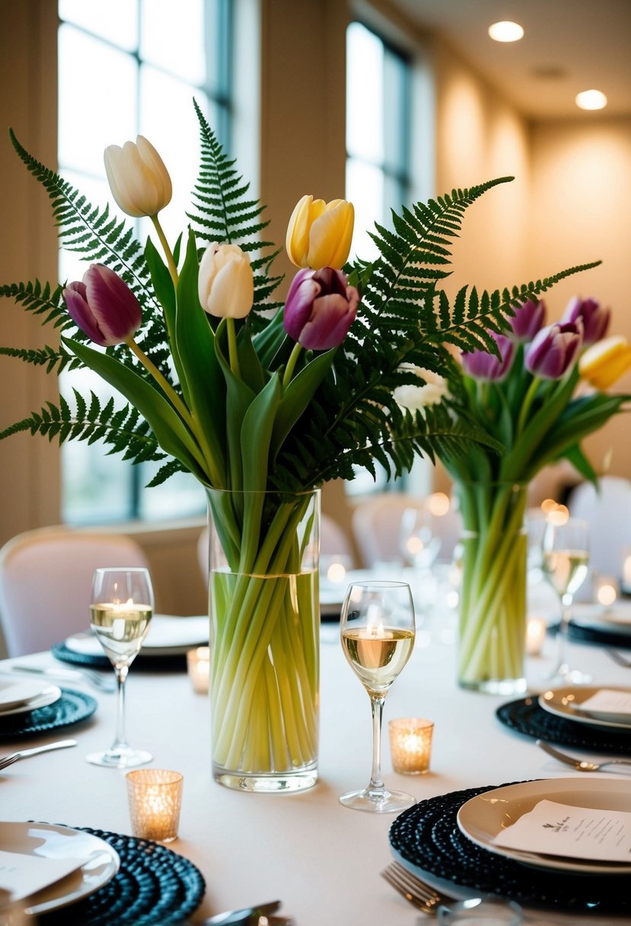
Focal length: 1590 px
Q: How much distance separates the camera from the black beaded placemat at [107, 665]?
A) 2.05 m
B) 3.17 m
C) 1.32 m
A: A)
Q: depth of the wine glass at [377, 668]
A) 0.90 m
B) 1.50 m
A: B)
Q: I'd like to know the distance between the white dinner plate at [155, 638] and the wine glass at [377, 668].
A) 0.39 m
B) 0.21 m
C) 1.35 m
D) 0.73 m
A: D)
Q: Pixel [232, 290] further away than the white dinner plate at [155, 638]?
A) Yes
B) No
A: B)
